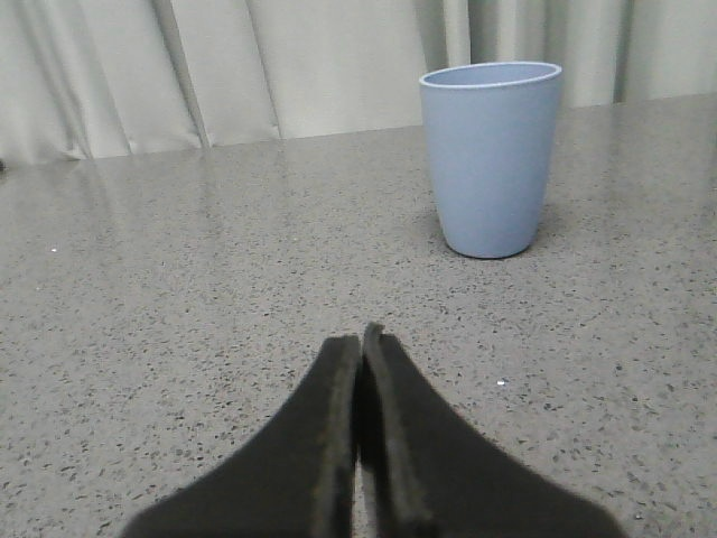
How far does the camera sit from pixel (566,408)? Round it.
The distance from the camera to pixel (566,408) is 21 cm.
Which is nearer to the camera, would you say: pixel (1,322) or pixel (655,380)?
Of the two, pixel (1,322) and pixel (655,380), the one nearest the camera is pixel (655,380).
Of pixel (555,157) and pixel (241,66), is the latter farther from the camera? Reply YES or NO.
YES
Please tell me the depth of pixel (556,73) as seen from the camera. Round it.
The camera sees pixel (556,73) at a depth of 29 cm.
From this vantage point, how far off is pixel (576,269)? Round it.
The depth at pixel (576,269) is 31 cm.
